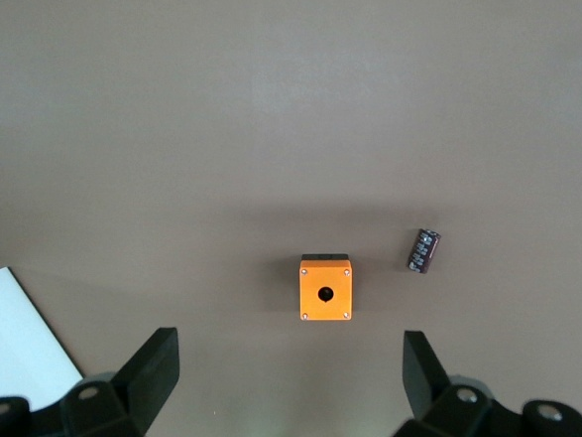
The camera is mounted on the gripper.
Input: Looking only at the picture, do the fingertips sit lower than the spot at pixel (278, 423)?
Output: no
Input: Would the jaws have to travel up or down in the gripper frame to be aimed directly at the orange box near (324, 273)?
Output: down
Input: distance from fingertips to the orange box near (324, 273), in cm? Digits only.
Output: 37.2
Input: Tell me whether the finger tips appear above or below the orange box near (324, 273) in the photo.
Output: below
